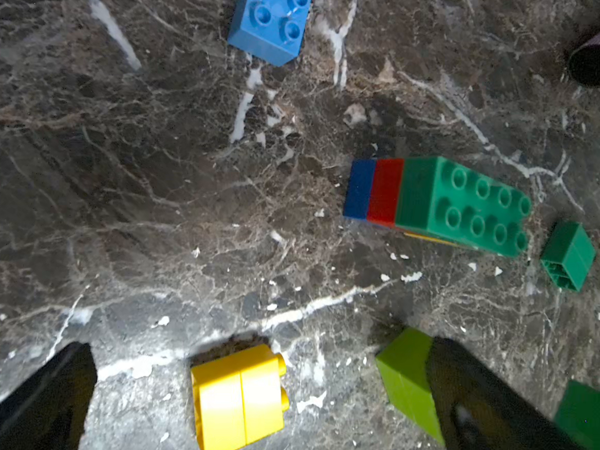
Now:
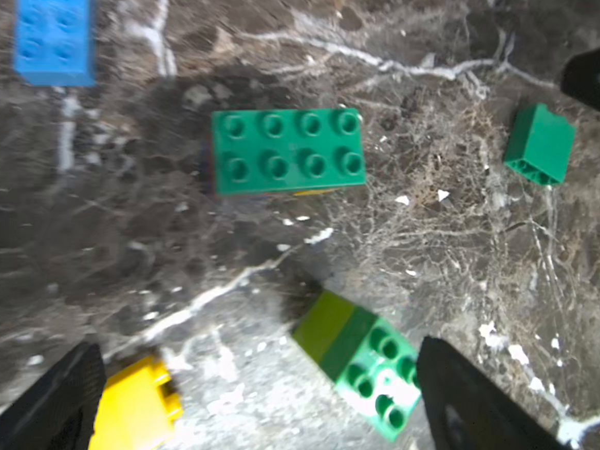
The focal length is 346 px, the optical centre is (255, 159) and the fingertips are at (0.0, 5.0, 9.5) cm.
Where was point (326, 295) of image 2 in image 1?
[411, 331]
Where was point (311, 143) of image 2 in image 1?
[478, 204]
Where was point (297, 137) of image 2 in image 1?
[469, 195]
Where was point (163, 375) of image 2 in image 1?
[283, 369]
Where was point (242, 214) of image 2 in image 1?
[363, 237]
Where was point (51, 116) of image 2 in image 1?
[235, 81]
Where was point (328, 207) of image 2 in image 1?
[423, 253]
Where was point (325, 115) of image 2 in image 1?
[490, 183]
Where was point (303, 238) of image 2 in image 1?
[400, 274]
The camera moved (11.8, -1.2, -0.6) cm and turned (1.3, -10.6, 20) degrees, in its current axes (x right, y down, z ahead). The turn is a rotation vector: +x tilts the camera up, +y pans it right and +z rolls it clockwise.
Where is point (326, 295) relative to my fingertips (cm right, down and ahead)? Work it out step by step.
In image 1: (411, 331)
Lens distortion: small
Without the rotation = (411, 331) rotated by (-1.3, 10.6, -20) degrees = (558, 279)
Disparity in x = 558 - 326 = 232 px
Pixels from centre = 558 - 255 = 303 px
Depth = (focal length · move right - pixels from centre · move ahead) / disparity = (346 · 11.8 - 303 · (-0.6)) / 232 = (4082.8 - (-181.8)) / 232 = 4264.6 / 232 = 18.4 cm
Right of the camera ≈ 3.8 cm
Down from the camera ≈ 6.8 cm
Offset = (right, down, depth) - fingertips = (3.8, 6.8, 18.4) - (0.0, 5.0, 9.5) = (3.8, 1.8, 8.9) cm
Would closing now pinch that exact spot? no
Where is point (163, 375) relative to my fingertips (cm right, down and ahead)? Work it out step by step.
In image 1: (283, 369)
Lens distortion: small
Without the rotation = (283, 369) rotated by (-1.3, 10.6, -20) degrees = (427, 356)
Disparity in x = 427 - 163 = 264 px
Pixels from centre = 427 - 255 = 172 px
Depth = (focal length · move right - pixels from centre · move ahead) / disparity = (346 · 11.8 - 172 · (-0.6)) / 264 = (4082.8 - (-103.2)) / 264 = 4186 / 264 = 15.9 cm
Right of the camera ≈ -4.2 cm
Down from the camera ≈ 9.4 cm
Offset = (right, down, depth) - fingertips = (-4.2, 9.4, 15.9) - (0.0, 5.0, 9.5) = (-4.2, 4.4, 6.4) cm
Would closing now pinch that exact spot? no
